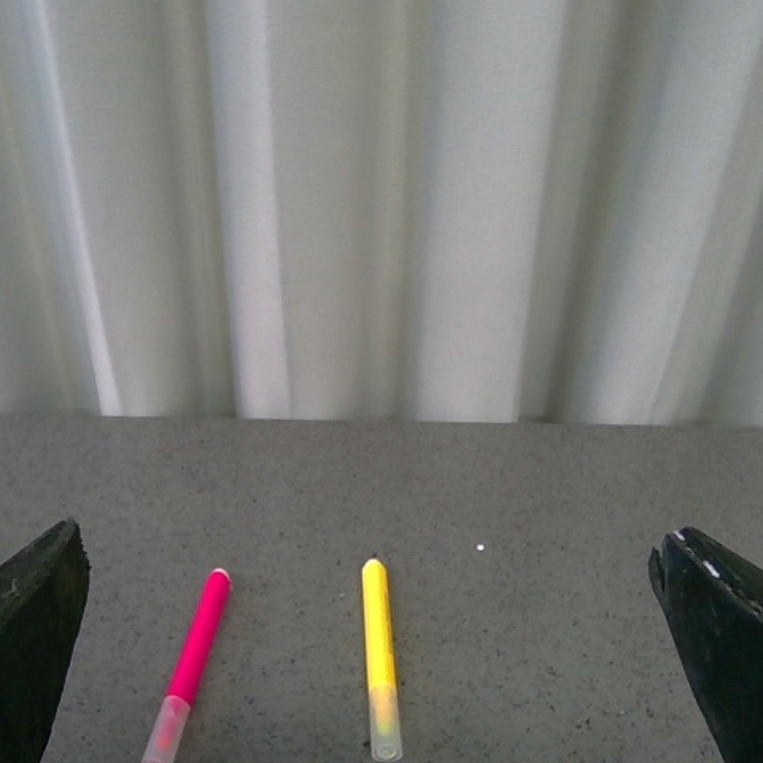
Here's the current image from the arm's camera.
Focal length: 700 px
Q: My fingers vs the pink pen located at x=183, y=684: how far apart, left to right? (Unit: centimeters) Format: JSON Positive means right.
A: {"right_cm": -7.5}
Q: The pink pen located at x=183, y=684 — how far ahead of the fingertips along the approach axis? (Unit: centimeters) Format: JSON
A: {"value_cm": 16.8}
